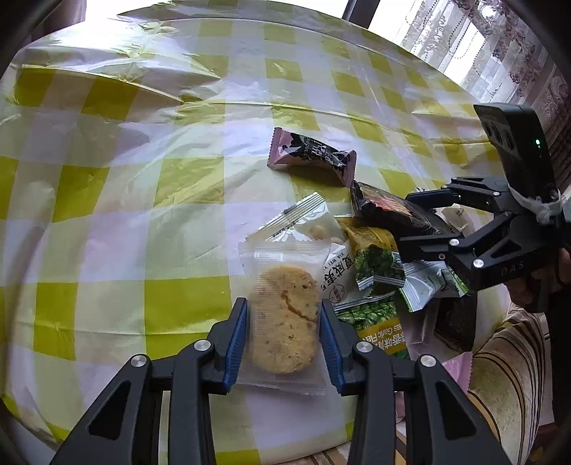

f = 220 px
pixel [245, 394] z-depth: 103 millimetres
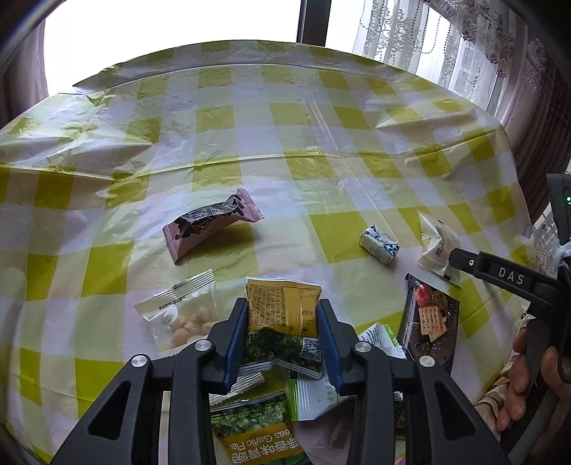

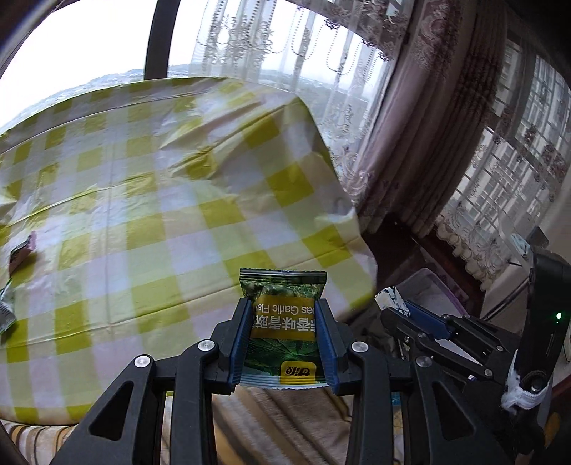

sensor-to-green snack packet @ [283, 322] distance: 111 millimetres
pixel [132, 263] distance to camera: 214 millimetres
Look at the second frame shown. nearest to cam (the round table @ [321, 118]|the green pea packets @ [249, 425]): the green pea packets
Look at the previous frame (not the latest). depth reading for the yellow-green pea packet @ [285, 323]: 103 millimetres
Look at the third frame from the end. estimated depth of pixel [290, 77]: 254 millimetres
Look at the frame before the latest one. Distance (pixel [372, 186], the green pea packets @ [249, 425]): 264 millimetres
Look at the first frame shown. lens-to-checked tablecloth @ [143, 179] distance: 151 millimetres
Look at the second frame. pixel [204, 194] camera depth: 215 millimetres
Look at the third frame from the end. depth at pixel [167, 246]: 133 millimetres
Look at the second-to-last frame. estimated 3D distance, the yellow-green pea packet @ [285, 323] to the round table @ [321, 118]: 315 millimetres
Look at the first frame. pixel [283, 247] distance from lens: 134 millimetres
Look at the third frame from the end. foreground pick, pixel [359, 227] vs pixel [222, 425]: pixel [222, 425]
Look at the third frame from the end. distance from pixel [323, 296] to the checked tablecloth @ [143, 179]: 166 millimetres
